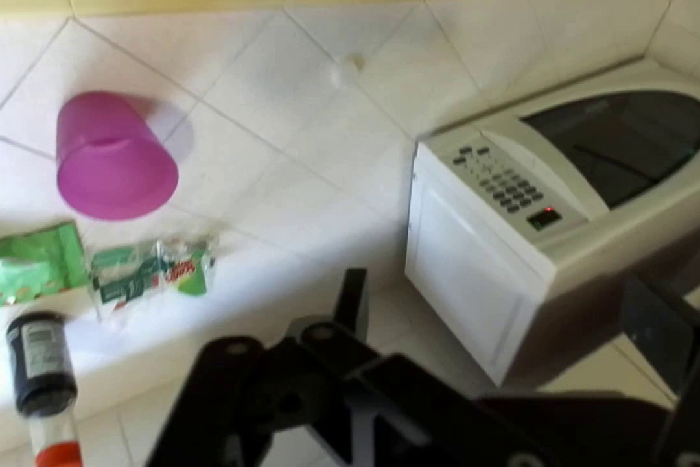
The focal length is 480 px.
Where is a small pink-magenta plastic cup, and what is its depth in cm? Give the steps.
Pixel: (116, 164)
Endpoints: (117, 96), (117, 219)
Size in pixels = 219 - 96 = 123 px
Real size ≈ 9.9 cm
Distance from the camera = focal length * real size / size in pixels = 480 * 9.9 / 123 = 38.6 cm
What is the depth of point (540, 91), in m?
0.708
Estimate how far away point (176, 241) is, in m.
0.509
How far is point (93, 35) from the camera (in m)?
0.346
